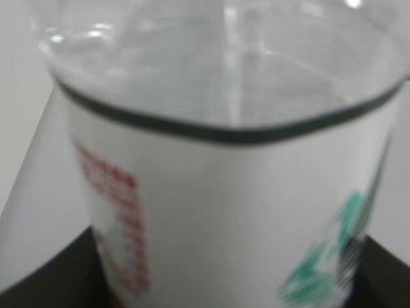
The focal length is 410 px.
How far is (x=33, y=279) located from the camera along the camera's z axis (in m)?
0.080

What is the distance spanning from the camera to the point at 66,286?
7.6 cm

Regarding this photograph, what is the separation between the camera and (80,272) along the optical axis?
80 millimetres

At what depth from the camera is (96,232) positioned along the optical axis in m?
0.095

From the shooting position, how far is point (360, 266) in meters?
0.079

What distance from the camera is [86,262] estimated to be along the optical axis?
84 millimetres

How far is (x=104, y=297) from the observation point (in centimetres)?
8.6

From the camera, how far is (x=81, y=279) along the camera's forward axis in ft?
0.257
